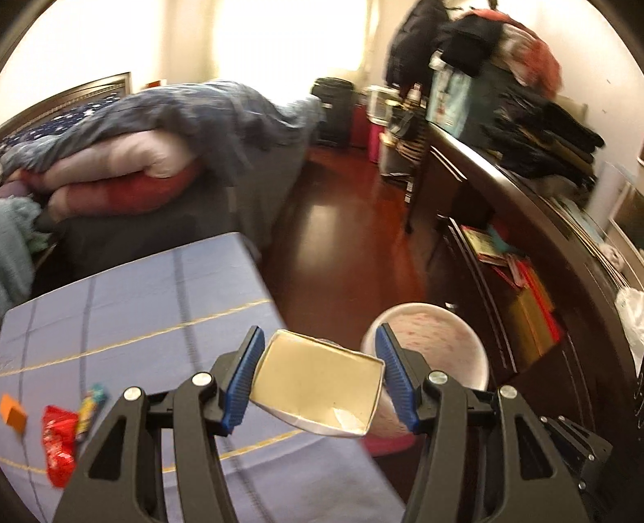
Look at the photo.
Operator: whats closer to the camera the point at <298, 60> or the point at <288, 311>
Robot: the point at <288, 311>
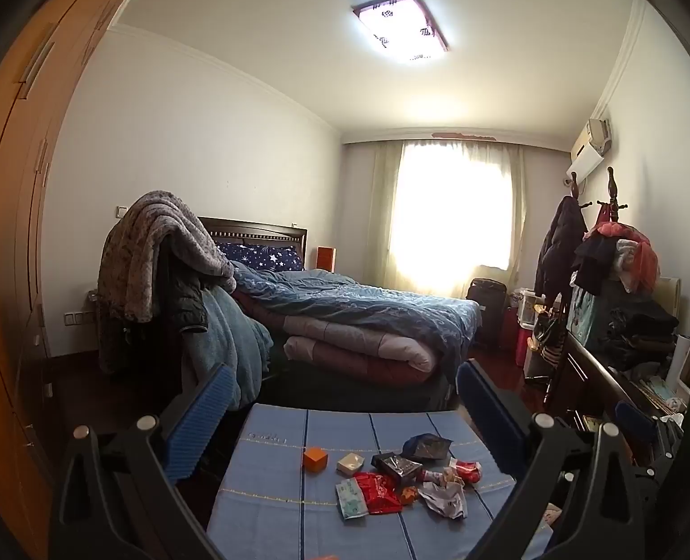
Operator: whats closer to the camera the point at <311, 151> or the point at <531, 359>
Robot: the point at <531, 359>
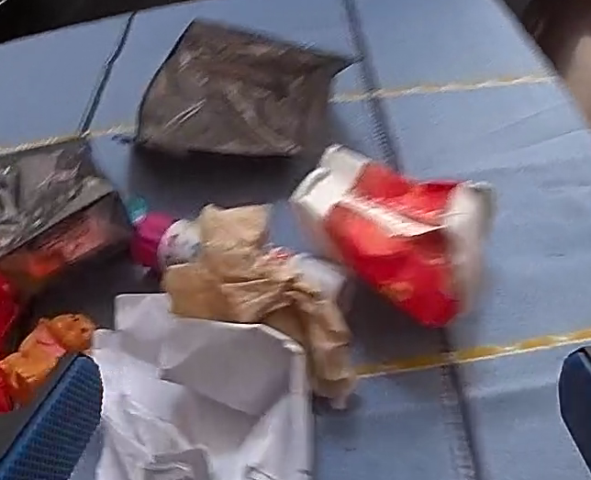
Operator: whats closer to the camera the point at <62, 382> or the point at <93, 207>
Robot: the point at <62, 382>
